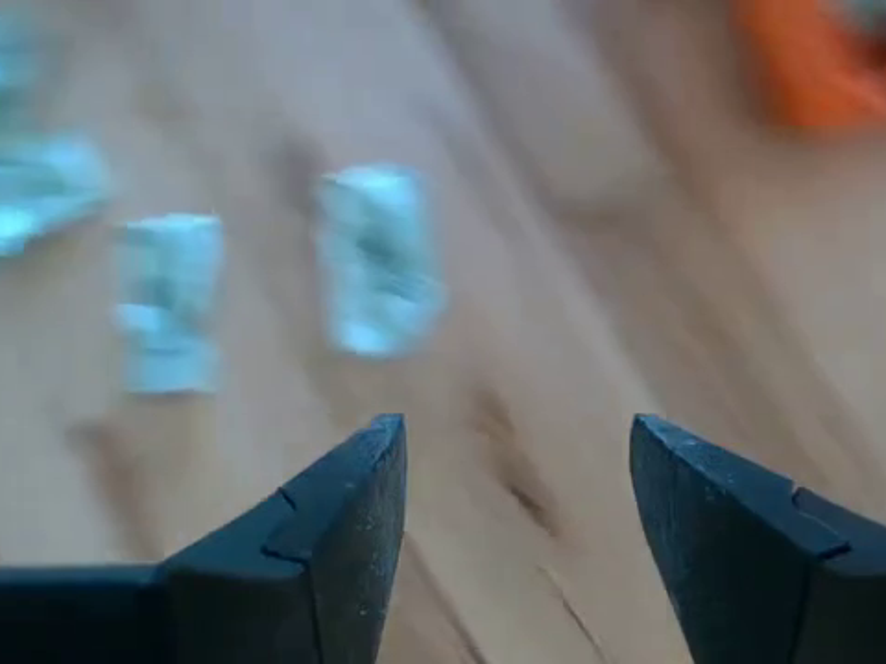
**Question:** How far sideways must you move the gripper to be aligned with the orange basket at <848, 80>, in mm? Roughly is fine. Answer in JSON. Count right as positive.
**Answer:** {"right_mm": 95}

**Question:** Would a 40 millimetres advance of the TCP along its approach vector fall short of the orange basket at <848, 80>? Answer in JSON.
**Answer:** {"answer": true}

